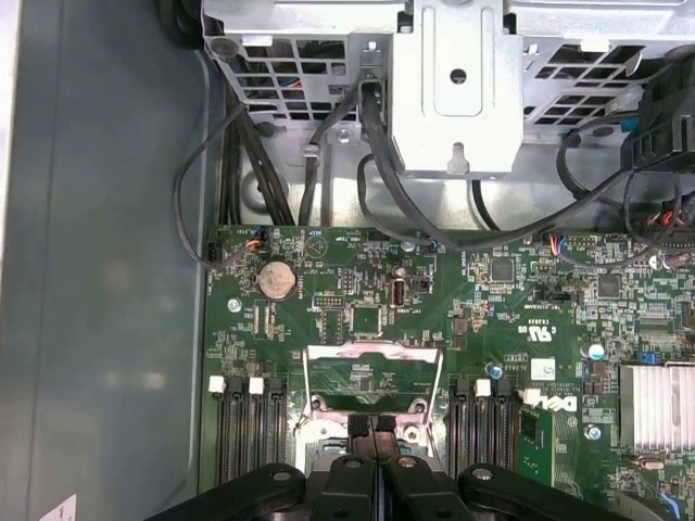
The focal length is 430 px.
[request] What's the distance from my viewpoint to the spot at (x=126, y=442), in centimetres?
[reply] ~16 cm.
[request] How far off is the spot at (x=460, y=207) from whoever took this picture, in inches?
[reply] ~10 in.
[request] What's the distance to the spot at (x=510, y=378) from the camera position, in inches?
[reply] ~9 in.
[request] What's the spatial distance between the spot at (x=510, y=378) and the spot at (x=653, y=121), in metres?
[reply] ~0.14 m.
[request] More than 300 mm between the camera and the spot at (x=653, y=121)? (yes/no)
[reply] No.
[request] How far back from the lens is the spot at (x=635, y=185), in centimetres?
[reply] ~24 cm.
